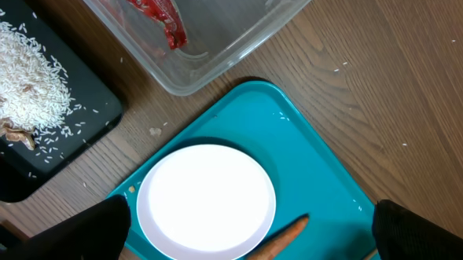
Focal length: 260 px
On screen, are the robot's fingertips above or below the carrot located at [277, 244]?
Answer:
The robot's fingertips appear above the carrot located at [277, 244] in the picture.
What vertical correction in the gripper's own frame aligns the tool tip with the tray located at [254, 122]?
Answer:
The TCP, moving up or down in the gripper's own frame to center on the tray located at [254, 122], needs to go 8.3 cm down.
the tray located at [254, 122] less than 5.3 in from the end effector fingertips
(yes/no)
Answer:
No
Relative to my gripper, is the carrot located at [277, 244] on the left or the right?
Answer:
Should be right.
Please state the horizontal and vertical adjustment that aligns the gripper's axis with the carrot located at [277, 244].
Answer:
Shift 3.7 cm to the right and 26.1 cm down.
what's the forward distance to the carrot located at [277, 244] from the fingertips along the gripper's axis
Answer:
18.7 cm from the fingertips.
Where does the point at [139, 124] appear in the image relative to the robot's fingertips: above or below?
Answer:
In the image, the point at [139, 124] is above the robot's fingertips.
